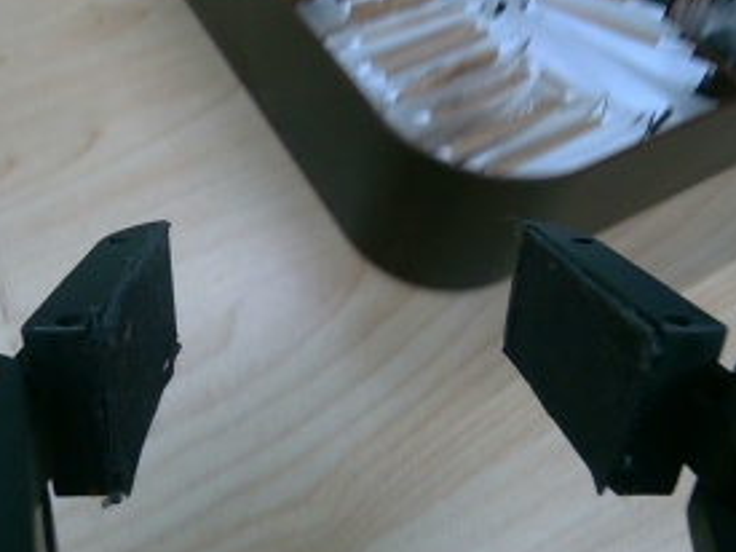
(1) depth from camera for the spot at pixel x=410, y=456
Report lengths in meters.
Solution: I'd estimate 0.178 metres.
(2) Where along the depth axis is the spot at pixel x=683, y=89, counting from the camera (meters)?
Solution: Around 0.203 metres.
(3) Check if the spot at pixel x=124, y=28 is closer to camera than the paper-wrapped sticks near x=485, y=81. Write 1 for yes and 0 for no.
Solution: 0
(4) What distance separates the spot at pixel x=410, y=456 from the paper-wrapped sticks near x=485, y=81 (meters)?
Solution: My estimate is 0.120 metres.
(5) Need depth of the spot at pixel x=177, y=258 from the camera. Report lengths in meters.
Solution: 0.199 metres, roughly.
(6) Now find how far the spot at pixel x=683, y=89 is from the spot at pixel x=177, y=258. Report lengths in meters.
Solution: Straight line: 0.179 metres.
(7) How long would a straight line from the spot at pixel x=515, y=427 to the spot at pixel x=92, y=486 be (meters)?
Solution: The distance is about 0.142 metres.
